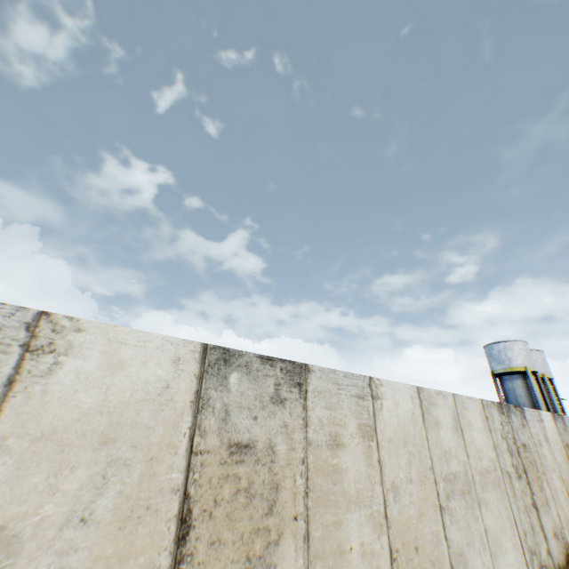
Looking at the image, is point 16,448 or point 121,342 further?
point 121,342

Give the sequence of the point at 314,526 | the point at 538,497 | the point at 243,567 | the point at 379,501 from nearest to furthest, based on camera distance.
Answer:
the point at 243,567 < the point at 314,526 < the point at 379,501 < the point at 538,497

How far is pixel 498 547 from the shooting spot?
4.43m

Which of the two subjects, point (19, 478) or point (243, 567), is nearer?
point (19, 478)

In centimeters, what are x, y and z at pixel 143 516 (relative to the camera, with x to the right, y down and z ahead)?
(-97, 160, 197)

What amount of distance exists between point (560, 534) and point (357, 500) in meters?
6.43

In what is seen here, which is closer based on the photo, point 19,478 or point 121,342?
point 19,478

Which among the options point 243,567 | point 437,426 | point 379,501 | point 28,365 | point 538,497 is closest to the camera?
point 28,365

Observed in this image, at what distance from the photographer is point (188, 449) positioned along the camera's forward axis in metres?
2.28

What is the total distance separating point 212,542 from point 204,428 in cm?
79

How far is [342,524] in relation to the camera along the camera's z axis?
114 inches

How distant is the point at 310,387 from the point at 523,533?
5.38 metres

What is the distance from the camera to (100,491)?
1878mm

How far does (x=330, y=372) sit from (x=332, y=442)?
77 cm

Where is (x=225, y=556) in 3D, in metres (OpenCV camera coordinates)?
(-0.45, 2.08, 2.17)

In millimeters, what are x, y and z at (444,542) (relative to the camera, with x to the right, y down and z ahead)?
(2083, 3371, 3713)

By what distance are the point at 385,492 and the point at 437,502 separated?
117 cm

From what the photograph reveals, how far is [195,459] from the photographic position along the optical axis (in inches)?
90.0

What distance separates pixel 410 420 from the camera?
420cm

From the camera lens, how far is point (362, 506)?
3.12 metres

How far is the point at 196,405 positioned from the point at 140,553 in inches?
37.3

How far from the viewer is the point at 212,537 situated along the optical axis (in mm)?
2170

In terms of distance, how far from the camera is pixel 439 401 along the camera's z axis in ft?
16.1
